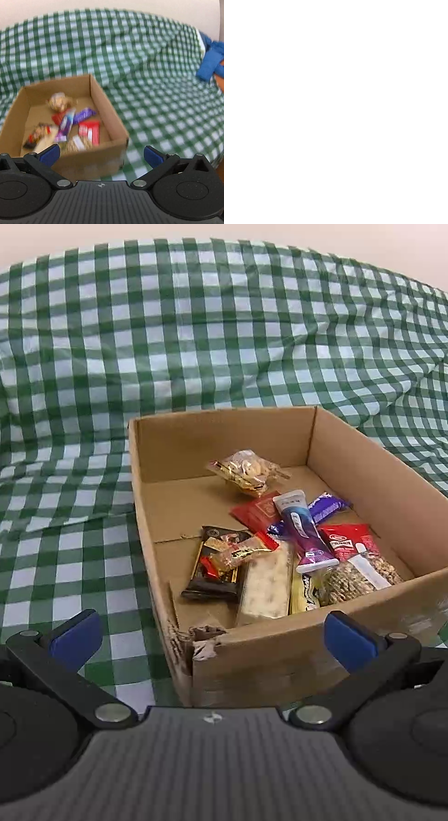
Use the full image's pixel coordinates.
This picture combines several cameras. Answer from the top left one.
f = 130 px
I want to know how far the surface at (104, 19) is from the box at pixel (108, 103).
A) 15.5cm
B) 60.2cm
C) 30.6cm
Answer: B
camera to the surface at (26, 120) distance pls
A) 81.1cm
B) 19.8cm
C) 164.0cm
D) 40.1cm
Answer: D
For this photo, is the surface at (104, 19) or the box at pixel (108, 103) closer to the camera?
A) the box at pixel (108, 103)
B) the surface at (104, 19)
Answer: A
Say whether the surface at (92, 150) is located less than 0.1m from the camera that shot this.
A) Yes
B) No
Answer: B
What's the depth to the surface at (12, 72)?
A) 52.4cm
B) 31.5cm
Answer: A
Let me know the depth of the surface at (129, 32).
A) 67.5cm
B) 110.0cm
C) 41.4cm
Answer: A
